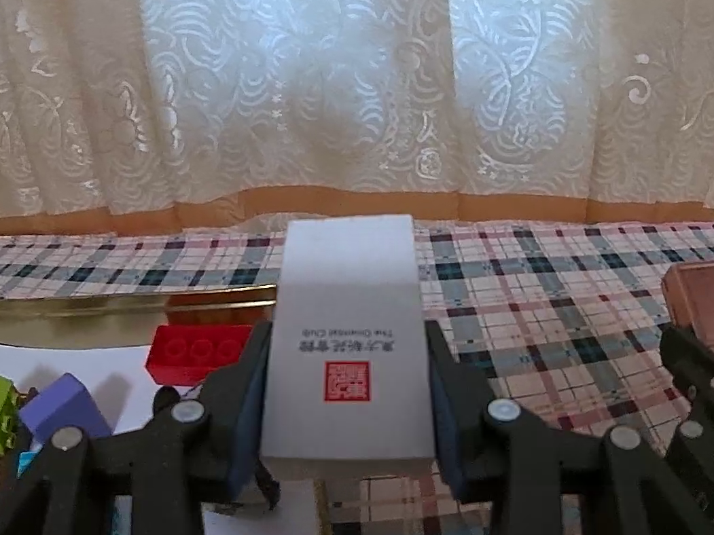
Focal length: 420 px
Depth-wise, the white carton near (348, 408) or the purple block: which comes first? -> the white carton
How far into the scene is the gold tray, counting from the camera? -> around 22.5 centimetres
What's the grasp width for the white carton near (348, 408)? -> around 3.9 centimetres
